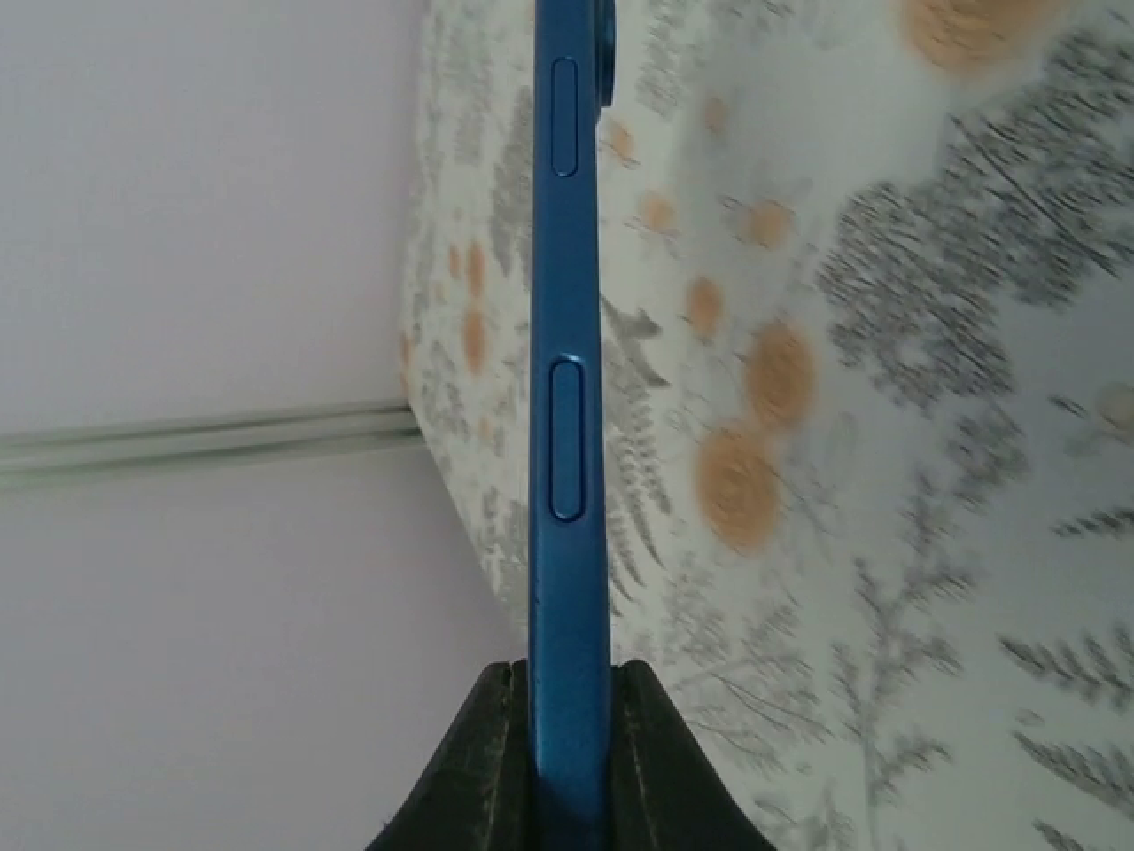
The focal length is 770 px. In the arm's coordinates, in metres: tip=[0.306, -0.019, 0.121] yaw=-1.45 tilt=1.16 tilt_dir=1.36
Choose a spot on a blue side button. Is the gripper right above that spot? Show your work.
Blue side button: at (567, 385)
Where the gripper would land: (1117, 571)
Error right in the picture ≈ 0.007 m, after correcting for the viewing angle (in raw pixels, the point is left of the landing spot)
Error up in the picture ≈ 0.039 m
Picture right, in the arm's axes = (cos(yaw), sin(yaw)) = (cos(-1.45), sin(-1.45)) = (0.121, -0.993)
Picture up, in the arm's axes = (-sin(yaw), cos(yaw)) = (0.993, 0.121)
Move = error right · picture right + error up · picture up = 0.007 · (0.121, -0.993) + 0.039 · (0.993, 0.121) = (0.040, -0.002) m
New position = tip + move = (0.306, -0.019) + (0.040, -0.002) = (0.346, -0.021) m
Length of the move = √(0.040² + (-0.002)²) = 0.040 m
Lined up (within 0.02 m)? 0.040 ≥ 0.02, so no
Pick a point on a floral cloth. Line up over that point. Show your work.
Floral cloth: at (954, 195)
Where the gripper would land: (1117, 571)
Error right in the picture ≈ -0.037 m
Error up in the picture ≈ 0.072 m
Picture right, in the arm's axes = (cos(yaw), sin(yaw)) = (cos(-1.45), sin(-1.45)) = (0.121, -0.993)
Picture up, in the arm's axes = (-sin(yaw), cos(yaw)) = (0.993, 0.121)
Move = error right · picture right + error up · picture up = -0.037 · (0.121, -0.993) + 0.072 · (0.993, 0.121) = (0.067, 0.045) m
New position = tip + move = (0.306, -0.019) + (0.067, 0.045) = (0.373, 0.026) m
Length of the move = √(0.067² + 0.045²) = 0.081 m
Lined up before moving (within 0.02 m)? 0.081 ≥ 0.02, so no
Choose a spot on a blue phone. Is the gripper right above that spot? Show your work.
Blue phone: at (578, 775)
Where the gripper would land: (1117, 571)
Error right in the picture ≈ 0.021 m, after correcting for the viewing angle (in raw pixels, the point is left of the landing spot)
Error up in the picture ≈ 0.005 m, after correcting for the viewing angle (in raw pixels, the point is below the landing spot)
Picture right, in the arm's axes = (cos(yaw), sin(yaw)) = (cos(-1.45), sin(-1.45)) = (0.121, -0.993)
Picture up, in the arm's axes = (-sin(yaw), cos(yaw)) = (0.993, 0.121)
Move = error right · picture right + error up · picture up = 0.021 · (0.121, -0.993) + 0.005 · (0.993, 0.121) = (0.008, -0.020) m
New position = tip + move = (0.306, -0.019) + (0.008, -0.020) = (0.314, -0.039) m
Length of the move = √(0.008² + (-0.020)²) = 0.022 m
Lined up (within 0.02 m)? 0.022 ≥ 0.02, so no
